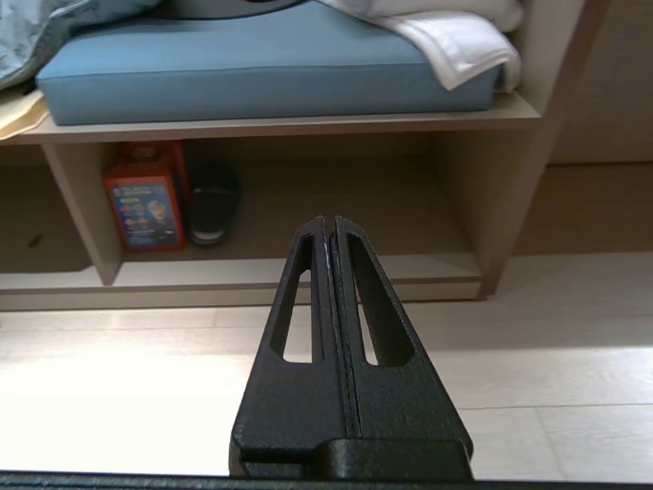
### Is the camera more than 62 centimetres away from the shoe shelf located at (261, 271)? Reply YES or NO.
YES.

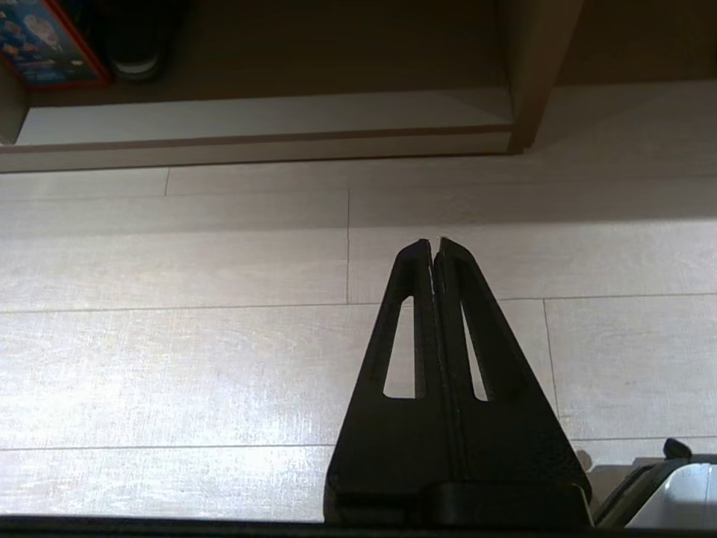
### Is the camera more than 30 centimetres away from the shoe shelf located at (210, 141)? Reply YES or NO.
YES.

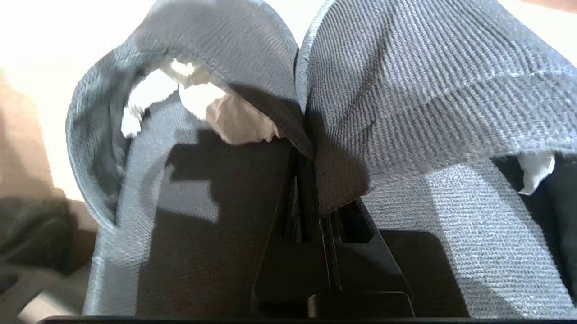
### Is the camera more than 40 centimetres away from the surface at (41, 294)? Reply YES or NO.
NO.

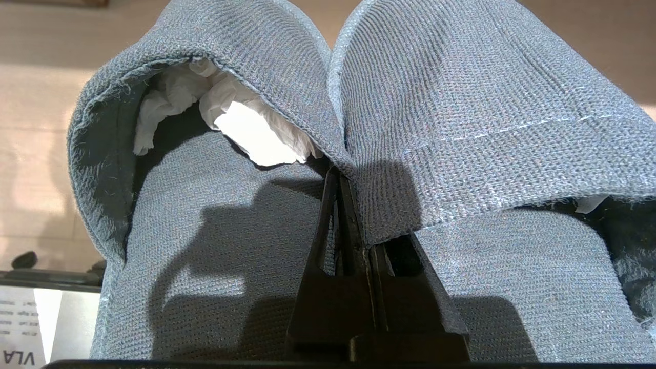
### Is the camera more than 100 centimetres away from the surface at (60, 56)? Reply YES or NO.
NO.

